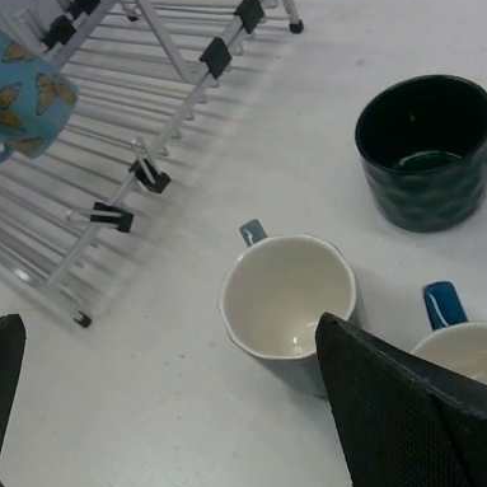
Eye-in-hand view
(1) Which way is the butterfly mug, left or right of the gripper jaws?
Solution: Left
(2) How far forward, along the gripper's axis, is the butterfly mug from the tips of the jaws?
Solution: 306 millimetres
